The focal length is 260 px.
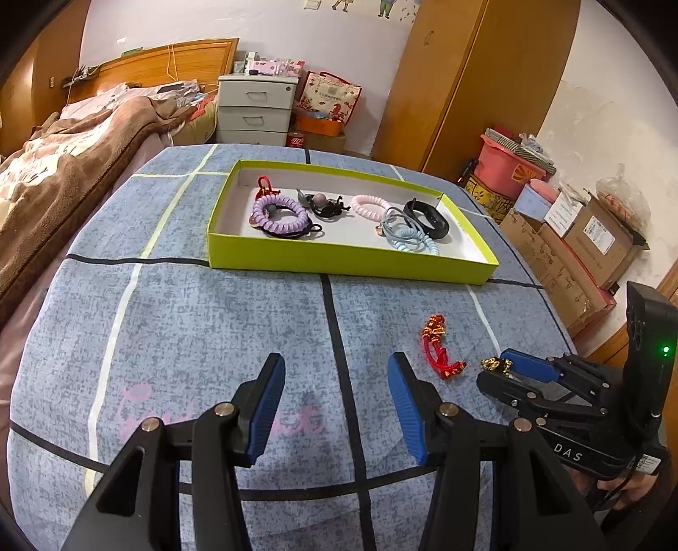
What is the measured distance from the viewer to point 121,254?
0.555ft

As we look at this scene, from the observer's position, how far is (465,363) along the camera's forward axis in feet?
0.552

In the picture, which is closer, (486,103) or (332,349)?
(332,349)

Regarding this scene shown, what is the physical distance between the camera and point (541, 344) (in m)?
0.219

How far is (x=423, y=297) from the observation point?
220 mm

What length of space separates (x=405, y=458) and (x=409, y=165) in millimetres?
1260

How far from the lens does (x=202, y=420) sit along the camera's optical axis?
0.220 feet

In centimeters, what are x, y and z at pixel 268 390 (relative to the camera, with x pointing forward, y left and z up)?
(8.9, 2.4, -3.6)

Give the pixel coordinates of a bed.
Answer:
[64, 169]

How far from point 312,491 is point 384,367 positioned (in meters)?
0.092

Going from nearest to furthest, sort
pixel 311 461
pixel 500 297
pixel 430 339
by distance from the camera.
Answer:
pixel 311 461 → pixel 430 339 → pixel 500 297

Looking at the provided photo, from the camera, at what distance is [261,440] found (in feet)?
0.235

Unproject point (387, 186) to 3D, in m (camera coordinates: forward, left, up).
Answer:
(0.312, -0.068, 0.135)

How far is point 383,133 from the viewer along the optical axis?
1.443 meters

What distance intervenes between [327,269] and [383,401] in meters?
0.107

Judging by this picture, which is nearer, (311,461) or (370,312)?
(311,461)

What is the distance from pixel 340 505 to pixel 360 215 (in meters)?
0.266

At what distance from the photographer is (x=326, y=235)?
0.793 ft
